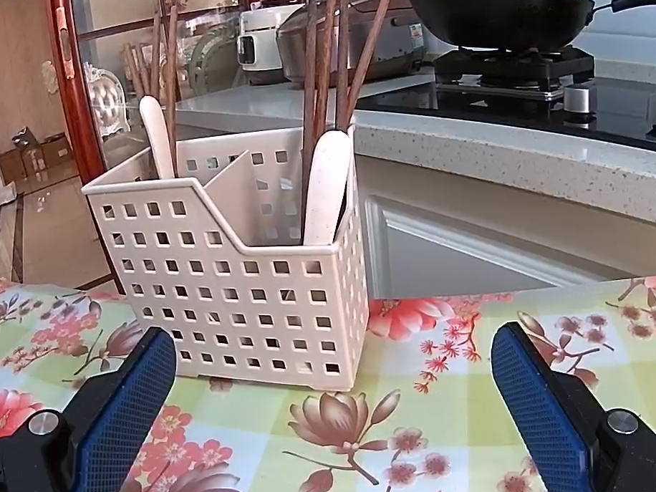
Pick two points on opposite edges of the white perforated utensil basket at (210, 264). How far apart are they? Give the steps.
Physical size ≈ 16.0 cm
Edges: (214, 136), (239, 379)
Apparent size = √((239 − 214)² + (379 − 136)²) = 244 px
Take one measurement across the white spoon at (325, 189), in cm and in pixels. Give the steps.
Physical size ≈ 5.6 cm
Edges: (314, 245), (337, 130)
Apparent size = √((337 − 314)² + (245 − 130)²) = 117 px
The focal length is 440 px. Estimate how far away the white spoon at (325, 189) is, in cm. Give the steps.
Depth = focal length × physical size ÷ apparent size = 440 × 5.6 ÷ 117 = 21.1 cm
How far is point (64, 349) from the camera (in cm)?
32.0
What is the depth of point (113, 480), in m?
0.069
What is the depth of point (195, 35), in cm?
135.8
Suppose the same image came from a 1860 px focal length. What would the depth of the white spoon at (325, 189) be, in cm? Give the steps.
Depth = focal length × physical size ÷ apparent size = 1860 × 5.6 ÷ 117 = 89.0 cm
